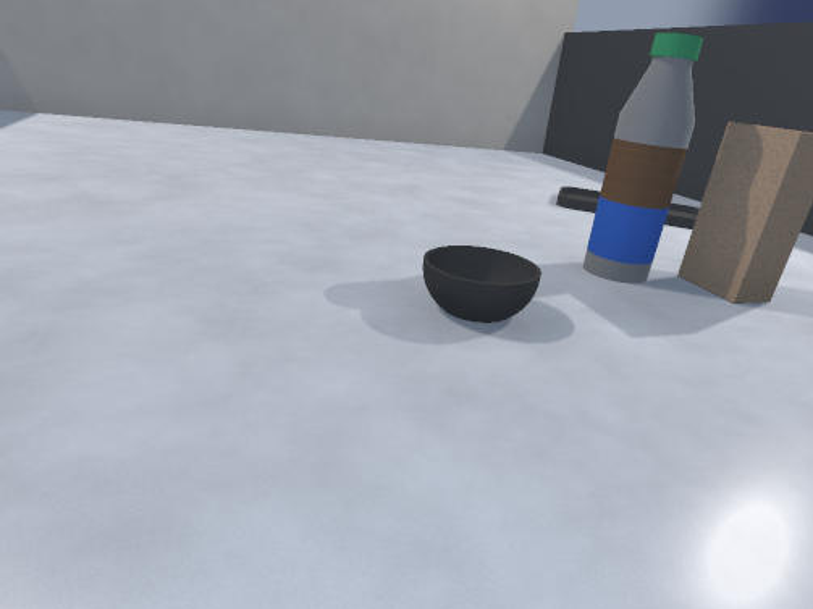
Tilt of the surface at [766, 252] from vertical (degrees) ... 0 deg
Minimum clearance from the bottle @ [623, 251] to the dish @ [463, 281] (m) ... 0.10 metres
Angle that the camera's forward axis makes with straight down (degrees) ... 67 deg
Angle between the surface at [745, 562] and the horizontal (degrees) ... 0 deg
